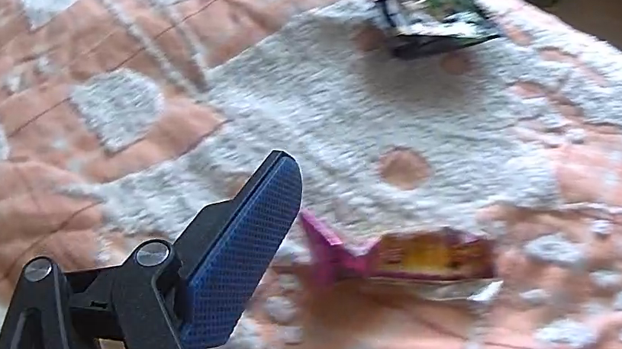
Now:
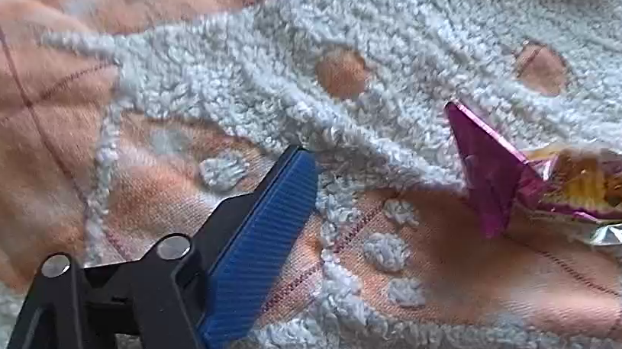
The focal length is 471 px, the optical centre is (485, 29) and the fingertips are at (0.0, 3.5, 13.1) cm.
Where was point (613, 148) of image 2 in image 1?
[454, 225]
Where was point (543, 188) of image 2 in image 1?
[375, 262]
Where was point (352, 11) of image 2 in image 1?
[253, 148]
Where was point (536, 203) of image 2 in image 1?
[374, 273]
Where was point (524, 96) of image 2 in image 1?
[385, 193]
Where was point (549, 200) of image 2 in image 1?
[386, 270]
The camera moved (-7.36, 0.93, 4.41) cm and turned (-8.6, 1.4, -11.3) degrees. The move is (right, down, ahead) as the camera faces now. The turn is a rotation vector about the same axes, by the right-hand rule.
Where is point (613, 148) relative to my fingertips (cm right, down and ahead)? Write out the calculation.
Match in image 1: (454, 225)
Lens distortion: significant, but it mostly cancels in the depth
Corrected for the turn = (454, 225) rotated by (8.6, -1.4, 11.3) degrees = (415, 137)
Parallax in x = 415 - 613 = -198 px
Pixels from centre = 415 - 485 = -70 px
Depth = (focal length · move right - pixels from centre · move ahead) / parallax = (471 · (-7.36) - (-70) · 4.41) / (-198) = (-3466.56 - (-308.7)) / (-198) = -3157.86 / (-198) = 15.9 cm
Right of the camera ≈ 4.6 cm
Down from the camera ≈ 4.3 cm
Offset = (right, down, depth) - fingertips = (4.6, 4.3, 15.9) - (0.0, 3.5, 13.1) = (4.6, 0.8, 2.8) cm
Is that point where the fingertips would close? no
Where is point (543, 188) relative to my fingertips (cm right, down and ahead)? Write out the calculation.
Match in image 1: (375, 262)
Lens distortion: too large to triangulate
Depth ≈ 11.8 cm
Right of the camera ≈ 1.5 cm
Down from the camera ≈ 4.2 cm
Offset = (right, down, depth) - fingertips = (1.5, 4.2, 11.8) - (0.0, 3.5, 13.1) = (1.5, 0.7, -1.3) cm
Is that point where the fingertips would close? yes
